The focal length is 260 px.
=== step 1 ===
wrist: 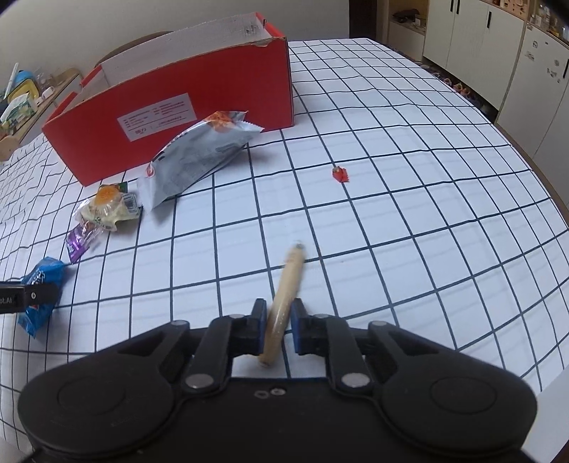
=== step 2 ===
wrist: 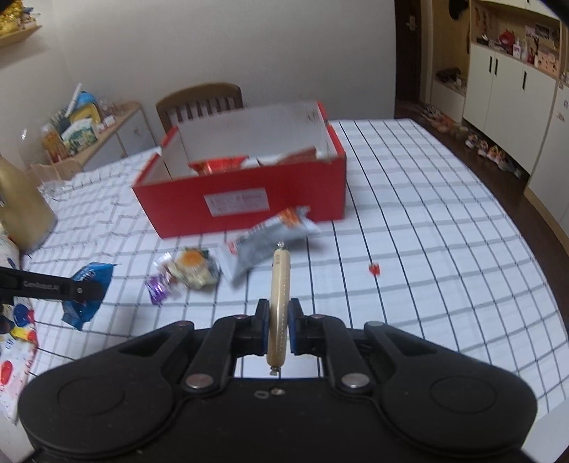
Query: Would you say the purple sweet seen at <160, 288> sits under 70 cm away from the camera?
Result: Yes
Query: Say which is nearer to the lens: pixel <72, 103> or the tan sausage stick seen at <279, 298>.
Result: The tan sausage stick seen at <279, 298> is nearer the lens.
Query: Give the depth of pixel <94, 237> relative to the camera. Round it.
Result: I'd estimate 42 cm.
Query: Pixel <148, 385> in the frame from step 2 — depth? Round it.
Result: Somewhere near 5 cm.
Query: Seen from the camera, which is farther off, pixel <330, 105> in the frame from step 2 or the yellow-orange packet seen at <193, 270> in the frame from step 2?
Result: Pixel <330, 105> in the frame from step 2 is the farther one.
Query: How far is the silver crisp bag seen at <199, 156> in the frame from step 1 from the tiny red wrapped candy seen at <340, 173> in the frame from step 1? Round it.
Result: I get 13 cm.
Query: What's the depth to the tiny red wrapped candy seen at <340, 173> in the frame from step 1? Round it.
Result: 22 cm from the camera.
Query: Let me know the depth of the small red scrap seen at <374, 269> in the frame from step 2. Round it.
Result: The depth is 30 cm.
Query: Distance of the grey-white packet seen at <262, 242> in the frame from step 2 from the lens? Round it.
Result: Roughly 31 cm from the viewpoint.
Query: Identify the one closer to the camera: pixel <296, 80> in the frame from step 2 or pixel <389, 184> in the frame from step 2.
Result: I'd say pixel <389, 184> in the frame from step 2.
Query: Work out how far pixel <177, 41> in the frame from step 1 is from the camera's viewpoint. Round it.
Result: 30 cm or so.
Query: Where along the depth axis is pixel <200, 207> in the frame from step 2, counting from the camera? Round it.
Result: Approximately 34 cm.
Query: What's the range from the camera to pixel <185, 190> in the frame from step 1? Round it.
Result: The camera is 24 cm from pixel <185, 190> in the frame from step 1.
